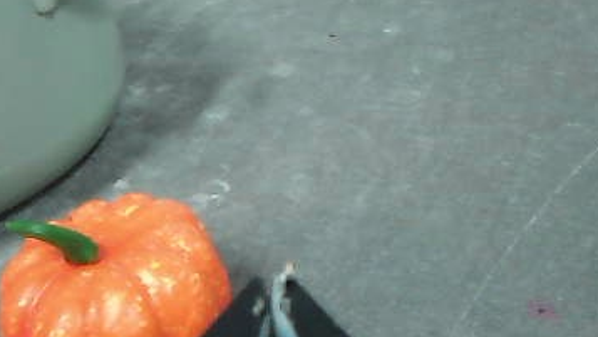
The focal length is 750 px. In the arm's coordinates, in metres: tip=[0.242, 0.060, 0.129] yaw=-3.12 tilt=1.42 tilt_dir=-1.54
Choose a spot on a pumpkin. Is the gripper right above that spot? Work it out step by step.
Pumpkin: pixel (113, 297)
Where the gripper would land: below the image
Gap right in the image ≈ -0.056 m
Gap up in the image ≈ 0.087 m
Image right, in the arm's axes = (cos(yaw), sin(yaw)) = (cos(-3.12), sin(-3.12)) = (-1.000, -0.022)
Image up, in the arm's axes = (-sin(yaw), cos(yaw)) = (0.022, -1.000)
Move = gap right · image right + gap up · image up = -0.056 · (-1.000, -0.022) + 0.087 · (0.022, -1.000) = (0.058, -0.086) m
New position = tip + move = (0.242, 0.060) + (0.058, -0.086) = (0.300, -0.026) m
Distance to move = √(0.058² + (-0.086)²) = 0.104 m
Lined up (within 0.02 m)? 0.104 ≥ 0.02, so no
